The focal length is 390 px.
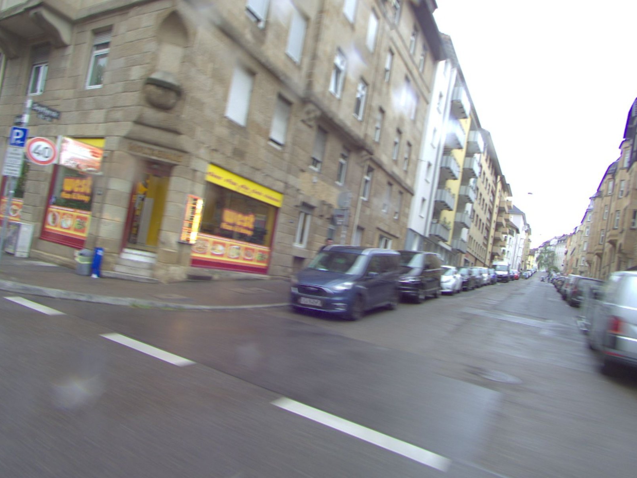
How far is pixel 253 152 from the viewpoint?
13.1 meters

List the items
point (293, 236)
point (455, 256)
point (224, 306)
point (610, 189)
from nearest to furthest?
point (224, 306), point (293, 236), point (455, 256), point (610, 189)

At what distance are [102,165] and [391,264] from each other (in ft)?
28.2

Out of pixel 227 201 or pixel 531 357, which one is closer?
pixel 531 357

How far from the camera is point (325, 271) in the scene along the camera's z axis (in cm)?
996

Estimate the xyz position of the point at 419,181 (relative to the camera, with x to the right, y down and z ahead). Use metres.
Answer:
(7.11, -3.87, 28.05)

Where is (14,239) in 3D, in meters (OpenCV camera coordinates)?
(-9.22, 0.02, 11.77)

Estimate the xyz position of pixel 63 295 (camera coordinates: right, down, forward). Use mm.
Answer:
(-4719, 1008, 7168)

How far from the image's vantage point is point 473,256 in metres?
53.0

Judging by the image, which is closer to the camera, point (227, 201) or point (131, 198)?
point (131, 198)

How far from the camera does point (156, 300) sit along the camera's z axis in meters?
7.87

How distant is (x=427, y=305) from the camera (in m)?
14.4

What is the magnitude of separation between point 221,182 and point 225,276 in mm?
2867

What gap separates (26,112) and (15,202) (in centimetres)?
297

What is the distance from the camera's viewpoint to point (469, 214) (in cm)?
4601

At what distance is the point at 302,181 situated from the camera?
52.1 ft

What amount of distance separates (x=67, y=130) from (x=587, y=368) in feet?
48.4

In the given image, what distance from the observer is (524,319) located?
1343cm

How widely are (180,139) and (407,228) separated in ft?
66.0

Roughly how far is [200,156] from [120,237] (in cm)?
305

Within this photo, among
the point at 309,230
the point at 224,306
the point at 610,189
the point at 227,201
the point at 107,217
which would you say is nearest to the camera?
the point at 224,306

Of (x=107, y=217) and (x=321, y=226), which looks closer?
(x=107, y=217)

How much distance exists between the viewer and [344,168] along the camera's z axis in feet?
62.9
